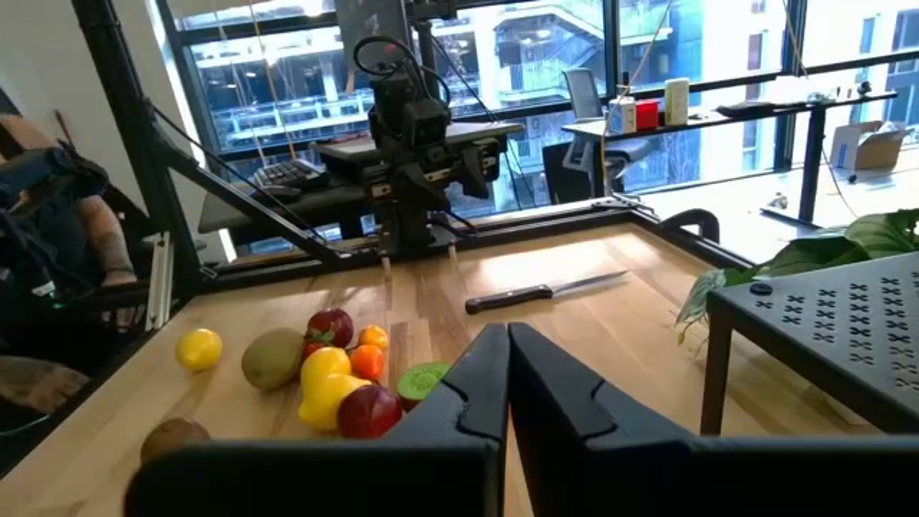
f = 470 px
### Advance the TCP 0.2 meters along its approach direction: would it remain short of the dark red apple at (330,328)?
Yes

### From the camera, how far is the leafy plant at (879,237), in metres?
0.274

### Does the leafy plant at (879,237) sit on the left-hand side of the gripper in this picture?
No

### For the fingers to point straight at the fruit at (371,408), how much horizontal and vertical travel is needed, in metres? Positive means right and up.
[-0.082, -0.164]

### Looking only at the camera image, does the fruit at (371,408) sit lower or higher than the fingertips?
Lower

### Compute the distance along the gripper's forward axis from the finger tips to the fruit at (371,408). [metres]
0.181

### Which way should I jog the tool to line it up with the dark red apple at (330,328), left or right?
left

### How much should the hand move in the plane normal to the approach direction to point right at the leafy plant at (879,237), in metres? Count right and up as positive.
[0.234, -0.029]

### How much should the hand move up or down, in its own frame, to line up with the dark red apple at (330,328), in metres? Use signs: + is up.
-0.179

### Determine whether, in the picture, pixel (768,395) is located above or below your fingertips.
Below

